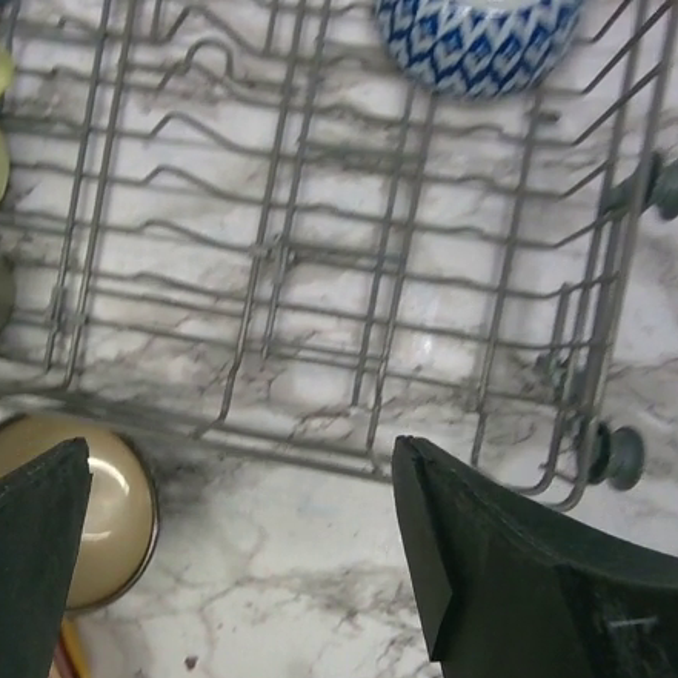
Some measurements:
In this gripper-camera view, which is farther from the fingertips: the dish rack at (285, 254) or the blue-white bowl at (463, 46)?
The blue-white bowl.
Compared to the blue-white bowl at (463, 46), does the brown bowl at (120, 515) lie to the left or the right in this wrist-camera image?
Left.
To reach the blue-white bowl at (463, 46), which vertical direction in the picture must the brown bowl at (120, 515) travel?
Up.
